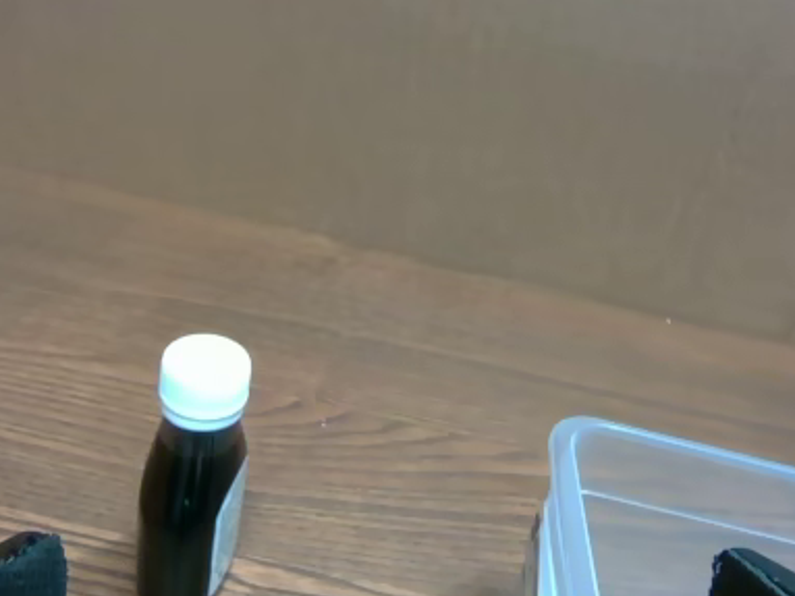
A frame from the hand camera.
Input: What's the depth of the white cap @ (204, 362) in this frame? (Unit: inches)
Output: About 8.8 inches
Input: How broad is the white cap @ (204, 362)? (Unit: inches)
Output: About 1.1 inches
